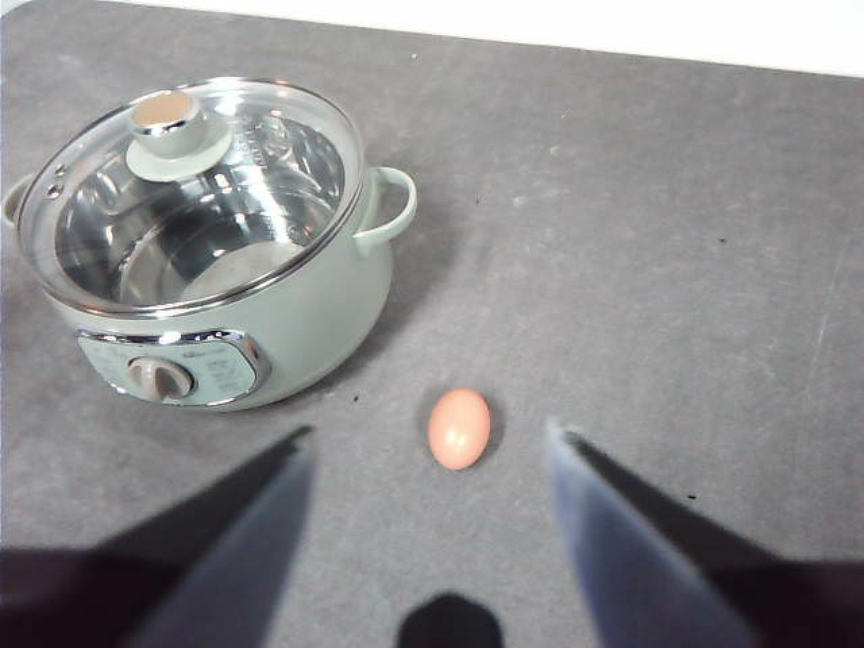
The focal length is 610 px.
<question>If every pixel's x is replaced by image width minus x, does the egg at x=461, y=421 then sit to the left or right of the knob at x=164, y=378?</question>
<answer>left</answer>
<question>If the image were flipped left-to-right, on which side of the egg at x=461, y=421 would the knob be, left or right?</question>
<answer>right</answer>
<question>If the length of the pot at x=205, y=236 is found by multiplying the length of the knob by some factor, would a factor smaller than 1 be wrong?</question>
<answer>yes</answer>
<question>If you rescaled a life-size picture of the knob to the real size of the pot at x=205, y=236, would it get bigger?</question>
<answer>yes</answer>
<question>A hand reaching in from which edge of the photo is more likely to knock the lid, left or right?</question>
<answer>left</answer>
